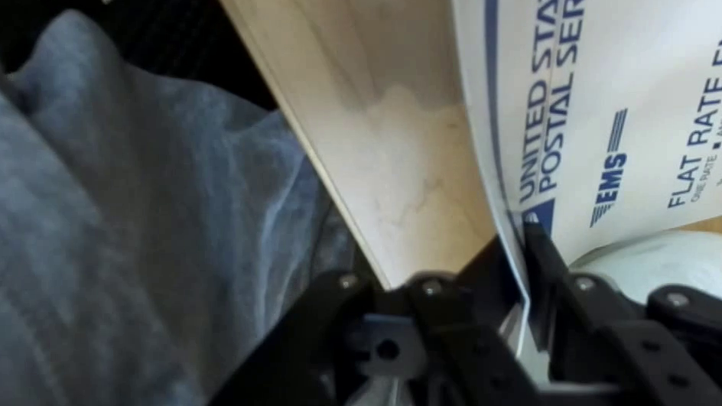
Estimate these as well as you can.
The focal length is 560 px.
Q: What distance is the tan desk near <404, 167> from the camera at in m? Round it. Write not visible for anything that's not in the picture.
A: 0.17m
Q: How far does the spot at <14, 381> lie from the point of view of this shot in m? Round it.
A: 0.09m
Q: Is the spot at <593, 174> or the spot at <528, 48> the nearer one?
A: the spot at <528, 48>
